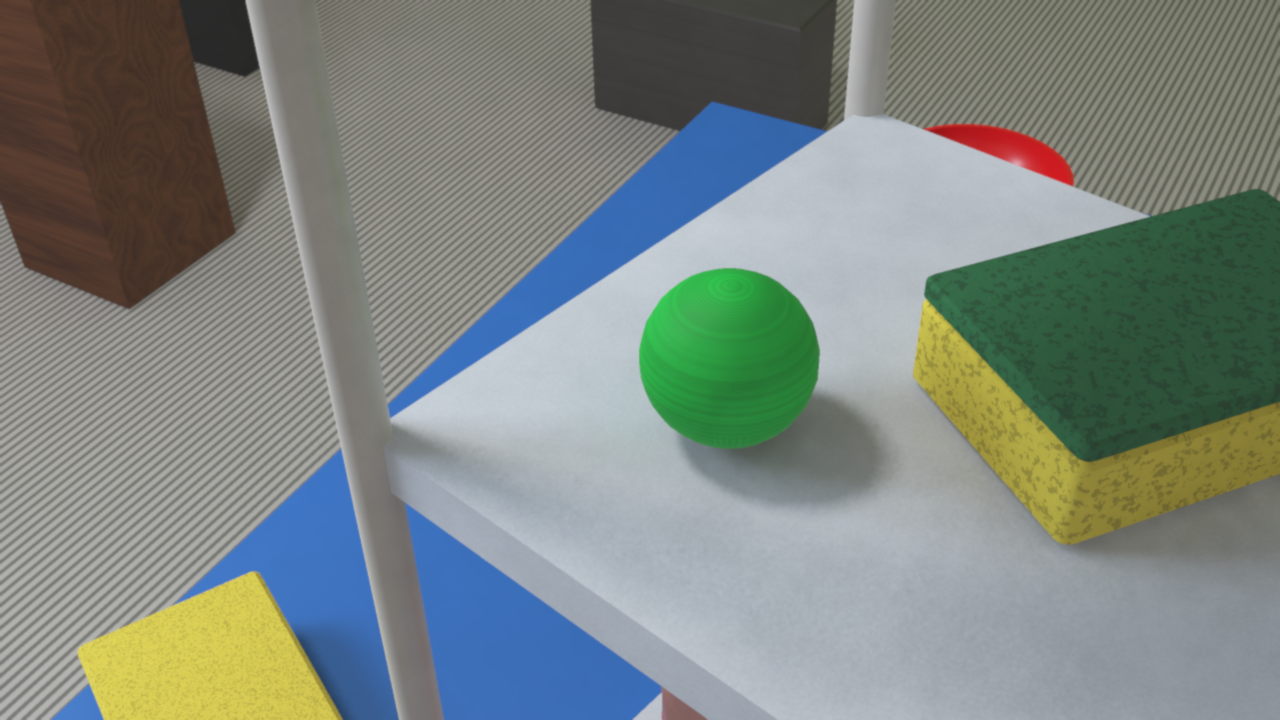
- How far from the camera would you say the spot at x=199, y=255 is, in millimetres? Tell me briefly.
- Maybe 1950 mm.
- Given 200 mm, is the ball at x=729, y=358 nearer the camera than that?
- no
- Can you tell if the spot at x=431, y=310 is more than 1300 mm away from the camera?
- yes
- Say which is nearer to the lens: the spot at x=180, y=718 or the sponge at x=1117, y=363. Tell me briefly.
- It looks like the sponge at x=1117, y=363 is nearer.
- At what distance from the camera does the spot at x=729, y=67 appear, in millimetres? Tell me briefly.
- 2089 mm, roughly.
